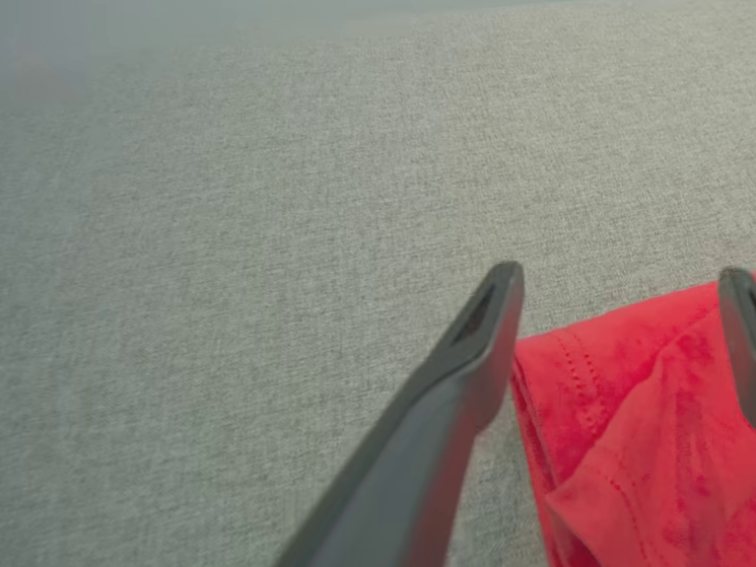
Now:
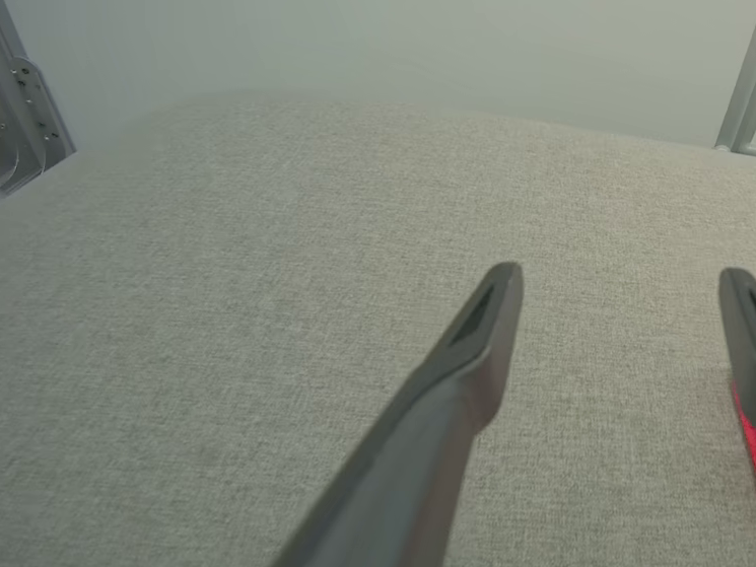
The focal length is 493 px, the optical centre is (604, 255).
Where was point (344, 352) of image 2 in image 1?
[195, 442]
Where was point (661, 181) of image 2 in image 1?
[577, 54]
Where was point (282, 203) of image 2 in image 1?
[58, 238]
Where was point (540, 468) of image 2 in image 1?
[521, 522]
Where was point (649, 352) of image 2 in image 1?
[625, 300]
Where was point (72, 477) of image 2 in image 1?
out of view
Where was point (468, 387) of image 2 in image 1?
on the gripper
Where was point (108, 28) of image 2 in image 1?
out of view
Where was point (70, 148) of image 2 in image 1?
out of view
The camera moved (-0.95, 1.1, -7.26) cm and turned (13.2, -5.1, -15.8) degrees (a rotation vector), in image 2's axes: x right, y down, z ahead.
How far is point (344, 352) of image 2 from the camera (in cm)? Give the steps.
In image 1: (195, 442)
Lens distortion: too large to triangulate
Estimated depth ≈ 20.7 cm
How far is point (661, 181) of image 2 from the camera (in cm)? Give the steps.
In image 1: (577, 54)
Lens distortion: small
Without the rotation = (577, 54) rotated by (-13.2, 5.1, 15.8) degrees = (658, 181)
Parallax in x = 658 - 661 = -3 px, too small to triangulate
Estimated depth ≈ 36.7 cm
